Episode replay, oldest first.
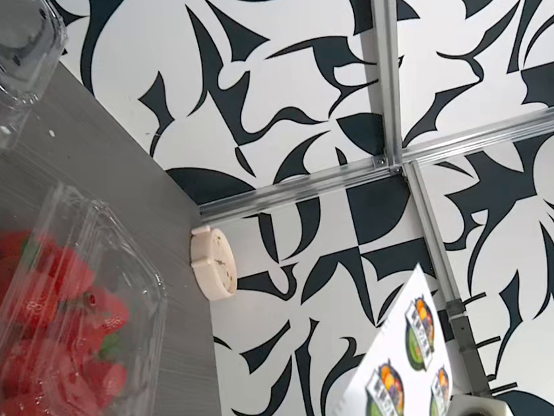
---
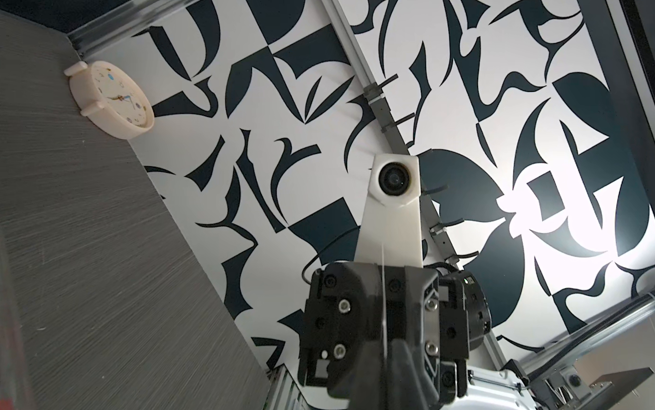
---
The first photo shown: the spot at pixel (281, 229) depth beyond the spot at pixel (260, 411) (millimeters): 143
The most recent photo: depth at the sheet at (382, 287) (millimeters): 182
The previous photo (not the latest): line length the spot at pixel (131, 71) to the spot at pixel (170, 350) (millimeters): 368
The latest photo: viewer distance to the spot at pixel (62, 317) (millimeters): 408
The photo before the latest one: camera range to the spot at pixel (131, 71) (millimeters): 683
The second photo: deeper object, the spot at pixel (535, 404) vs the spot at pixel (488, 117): spot at pixel (488, 117)
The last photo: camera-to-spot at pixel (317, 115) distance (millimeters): 671
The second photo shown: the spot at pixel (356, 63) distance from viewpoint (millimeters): 627
